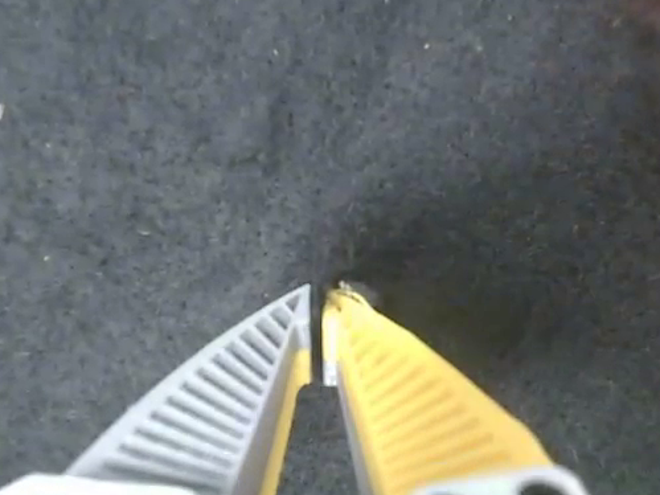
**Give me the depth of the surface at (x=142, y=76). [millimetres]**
113

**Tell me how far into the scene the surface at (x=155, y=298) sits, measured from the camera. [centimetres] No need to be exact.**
13

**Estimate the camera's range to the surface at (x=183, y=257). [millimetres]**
126

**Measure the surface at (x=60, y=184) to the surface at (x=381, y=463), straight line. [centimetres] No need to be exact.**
8

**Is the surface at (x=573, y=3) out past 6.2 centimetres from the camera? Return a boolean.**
true

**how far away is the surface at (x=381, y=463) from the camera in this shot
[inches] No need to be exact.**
3

